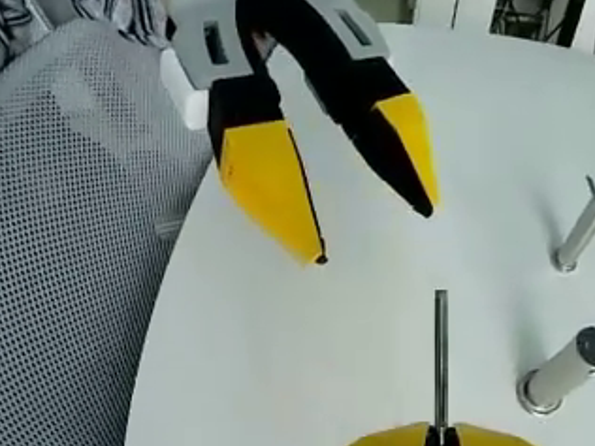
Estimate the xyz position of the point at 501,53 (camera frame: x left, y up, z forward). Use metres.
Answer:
(-0.241, 0.221, 0.420)

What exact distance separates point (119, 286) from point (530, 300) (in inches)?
10.50

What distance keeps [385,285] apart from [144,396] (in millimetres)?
157

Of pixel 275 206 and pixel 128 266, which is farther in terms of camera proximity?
pixel 128 266

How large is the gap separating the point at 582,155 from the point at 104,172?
389 mm

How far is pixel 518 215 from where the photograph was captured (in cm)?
24.6

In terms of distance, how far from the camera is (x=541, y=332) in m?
0.19

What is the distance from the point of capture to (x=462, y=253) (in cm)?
23.2

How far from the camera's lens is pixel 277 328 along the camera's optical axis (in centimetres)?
21.8

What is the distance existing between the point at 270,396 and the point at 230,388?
2.2 cm

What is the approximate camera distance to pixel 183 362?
0.21m

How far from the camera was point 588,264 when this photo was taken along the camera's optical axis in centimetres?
21.0

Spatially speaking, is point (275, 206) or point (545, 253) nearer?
point (275, 206)

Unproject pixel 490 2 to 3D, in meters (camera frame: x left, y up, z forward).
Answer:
(-0.854, 1.116, 1.572)

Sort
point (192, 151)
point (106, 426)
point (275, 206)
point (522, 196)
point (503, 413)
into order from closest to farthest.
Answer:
1. point (275, 206)
2. point (503, 413)
3. point (106, 426)
4. point (522, 196)
5. point (192, 151)

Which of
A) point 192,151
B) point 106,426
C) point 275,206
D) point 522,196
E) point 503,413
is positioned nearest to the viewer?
point 275,206

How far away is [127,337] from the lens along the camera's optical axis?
0.25 meters

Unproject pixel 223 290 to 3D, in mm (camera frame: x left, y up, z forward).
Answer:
(47, -40, 239)

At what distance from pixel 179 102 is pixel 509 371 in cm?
20.0

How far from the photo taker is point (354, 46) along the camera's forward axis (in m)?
0.15

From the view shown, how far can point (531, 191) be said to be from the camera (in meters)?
0.26

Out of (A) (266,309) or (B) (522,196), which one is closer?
(A) (266,309)

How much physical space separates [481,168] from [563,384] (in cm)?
19.0
